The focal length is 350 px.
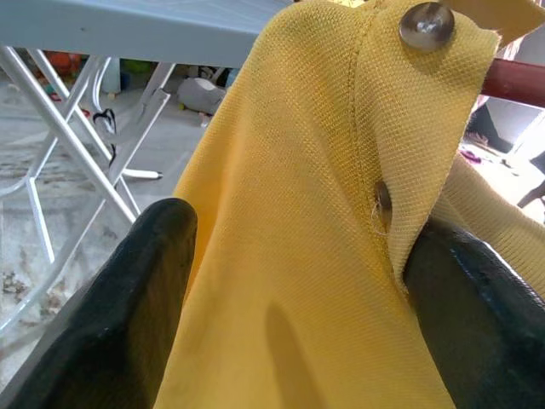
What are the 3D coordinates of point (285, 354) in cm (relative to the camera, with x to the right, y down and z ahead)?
(0.4, 5.7, 13.2)

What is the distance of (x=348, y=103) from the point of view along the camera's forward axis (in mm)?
85

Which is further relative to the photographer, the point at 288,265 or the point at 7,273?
the point at 7,273

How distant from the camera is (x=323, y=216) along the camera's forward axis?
9.7 cm

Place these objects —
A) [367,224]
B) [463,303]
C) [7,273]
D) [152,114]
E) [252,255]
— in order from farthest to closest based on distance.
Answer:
[7,273]
[152,114]
[252,255]
[367,224]
[463,303]

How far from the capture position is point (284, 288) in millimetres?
120

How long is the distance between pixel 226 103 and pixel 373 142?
0.053 metres

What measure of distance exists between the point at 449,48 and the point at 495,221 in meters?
0.055

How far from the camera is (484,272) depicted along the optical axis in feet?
0.218

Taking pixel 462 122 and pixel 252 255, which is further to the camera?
pixel 252 255

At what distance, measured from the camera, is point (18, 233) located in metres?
0.917

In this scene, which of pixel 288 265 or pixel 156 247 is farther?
pixel 288 265

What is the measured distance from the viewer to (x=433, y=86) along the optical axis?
0.241 ft

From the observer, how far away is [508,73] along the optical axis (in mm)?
74

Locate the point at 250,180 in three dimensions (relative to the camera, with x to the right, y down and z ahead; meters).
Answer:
(-0.008, -0.008, 0.109)

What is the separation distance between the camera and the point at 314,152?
92 millimetres

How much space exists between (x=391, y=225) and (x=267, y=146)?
41 mm

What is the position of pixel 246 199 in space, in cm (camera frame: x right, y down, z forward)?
(-1.0, -0.2, 11.3)

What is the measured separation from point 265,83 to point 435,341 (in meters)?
0.078

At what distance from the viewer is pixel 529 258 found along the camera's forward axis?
100mm

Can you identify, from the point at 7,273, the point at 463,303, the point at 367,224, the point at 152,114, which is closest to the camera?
the point at 463,303

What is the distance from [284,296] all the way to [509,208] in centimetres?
7.6

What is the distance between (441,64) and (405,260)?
0.046m
